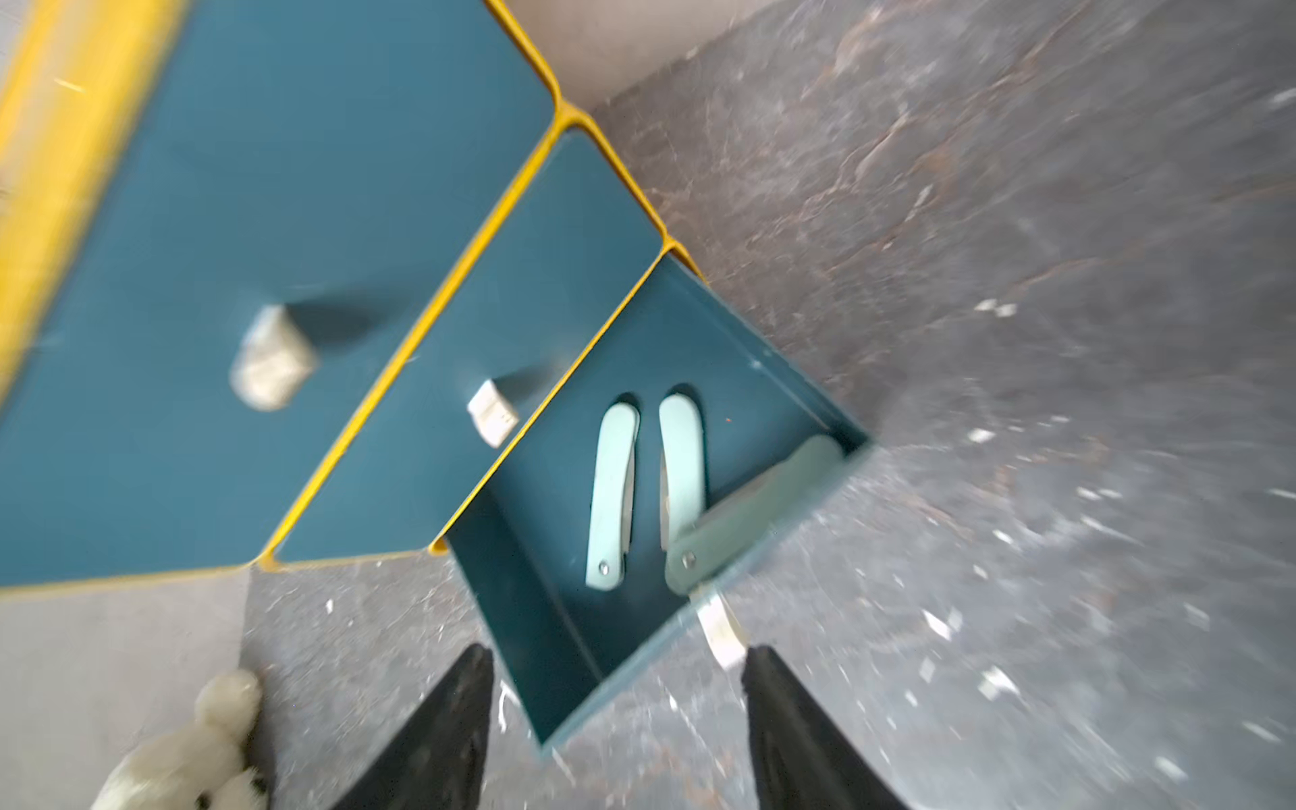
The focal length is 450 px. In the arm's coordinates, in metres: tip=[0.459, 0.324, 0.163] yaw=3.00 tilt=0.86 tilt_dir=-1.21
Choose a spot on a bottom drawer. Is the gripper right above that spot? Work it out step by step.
Bottom drawer: at (578, 636)
Spot straight below the gripper: (775, 593)
Offset right in the image: about -0.112 m
Offset up in the image: about -0.028 m
Image right, in the arm's axes = (cos(yaw), sin(yaw)) = (cos(3.00), sin(3.00)) = (-0.990, 0.141)
Image up, in the arm's axes = (-sin(yaw), cos(yaw)) = (-0.141, -0.990)
Move = offset right * image right + offset up * image up = -0.112 * (-0.990, 0.141) + (-0.028) * (-0.141, -0.990) = (0.115, 0.012) m
Target = tip + move = (0.459, 0.324) + (0.115, 0.012) = (0.574, 0.336) m
Distance to move = sqrt(0.115^2 + 0.012^2) = 0.116 m
Lined up (within 0.02 m)? 0.116 >= 0.02, so no
